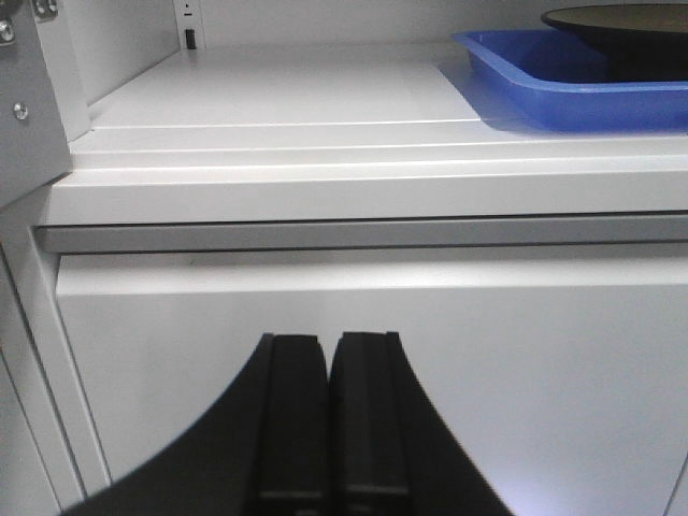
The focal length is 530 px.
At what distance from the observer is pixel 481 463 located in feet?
1.229

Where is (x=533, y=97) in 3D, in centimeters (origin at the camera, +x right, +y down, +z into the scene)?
(11.9, -7.9, 30.9)

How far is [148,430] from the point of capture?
363mm

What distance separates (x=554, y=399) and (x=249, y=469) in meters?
0.322

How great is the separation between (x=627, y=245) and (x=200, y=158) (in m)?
0.247

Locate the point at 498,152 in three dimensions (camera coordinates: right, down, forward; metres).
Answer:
(0.095, -0.046, 0.297)

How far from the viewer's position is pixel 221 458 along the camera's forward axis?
0.073 m

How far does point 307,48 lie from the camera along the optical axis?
2.134 feet

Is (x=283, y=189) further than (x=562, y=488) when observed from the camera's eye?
No

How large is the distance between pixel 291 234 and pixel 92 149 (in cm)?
13.3

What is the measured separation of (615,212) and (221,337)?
0.771 feet

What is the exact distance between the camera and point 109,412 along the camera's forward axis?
0.356m

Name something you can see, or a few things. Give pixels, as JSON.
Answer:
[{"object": "tray", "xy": [538, 81]}]

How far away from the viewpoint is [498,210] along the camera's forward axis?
284mm

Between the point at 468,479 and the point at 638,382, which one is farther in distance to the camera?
the point at 638,382

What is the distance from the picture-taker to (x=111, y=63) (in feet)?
1.529

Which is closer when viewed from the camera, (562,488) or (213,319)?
(213,319)

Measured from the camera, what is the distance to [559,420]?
351 mm
